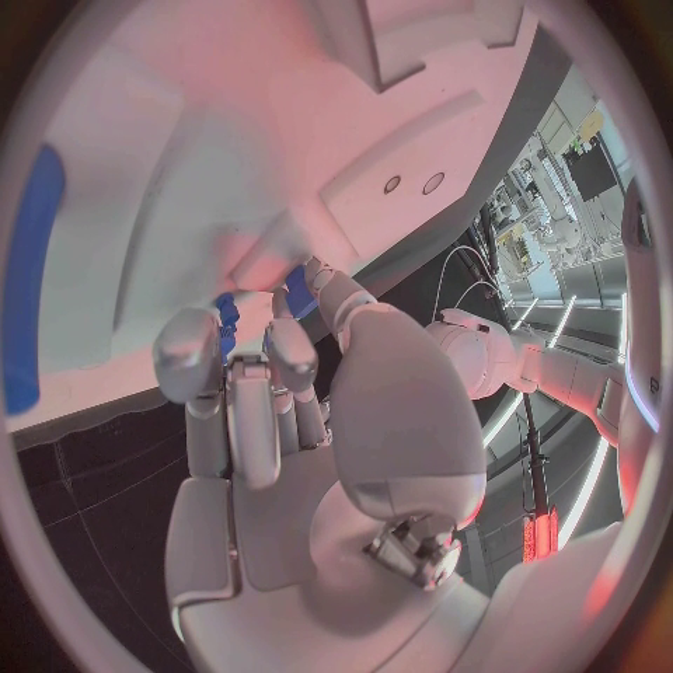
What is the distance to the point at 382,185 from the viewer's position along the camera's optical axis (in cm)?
9.8

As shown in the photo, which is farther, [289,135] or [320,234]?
[320,234]

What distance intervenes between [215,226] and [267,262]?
4.2 centimetres

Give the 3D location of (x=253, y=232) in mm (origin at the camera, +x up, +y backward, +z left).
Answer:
(43, -87, 40)

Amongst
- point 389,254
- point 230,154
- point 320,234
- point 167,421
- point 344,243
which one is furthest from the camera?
point 167,421

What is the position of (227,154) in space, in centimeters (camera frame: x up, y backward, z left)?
(4.9, -4.7, 3.5)

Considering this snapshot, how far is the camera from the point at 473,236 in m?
0.54

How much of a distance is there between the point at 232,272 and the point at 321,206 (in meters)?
0.06

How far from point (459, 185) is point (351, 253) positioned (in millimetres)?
138

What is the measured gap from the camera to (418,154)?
0.279ft

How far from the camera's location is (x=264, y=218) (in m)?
0.08

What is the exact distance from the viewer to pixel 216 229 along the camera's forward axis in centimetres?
7.0

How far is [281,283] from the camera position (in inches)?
5.37

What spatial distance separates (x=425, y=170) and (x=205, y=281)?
0.498 ft

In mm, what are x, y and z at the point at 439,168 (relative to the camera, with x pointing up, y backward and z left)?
(99, -105, -81)

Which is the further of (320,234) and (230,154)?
(320,234)

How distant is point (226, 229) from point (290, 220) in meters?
0.03

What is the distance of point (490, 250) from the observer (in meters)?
0.47

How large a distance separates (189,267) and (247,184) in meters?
0.04

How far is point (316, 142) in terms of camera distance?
0.06 metres

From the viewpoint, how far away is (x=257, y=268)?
106 millimetres

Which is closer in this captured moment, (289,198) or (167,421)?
(289,198)

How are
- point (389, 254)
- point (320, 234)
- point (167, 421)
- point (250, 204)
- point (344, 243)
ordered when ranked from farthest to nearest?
point (167, 421) > point (389, 254) > point (344, 243) > point (320, 234) > point (250, 204)
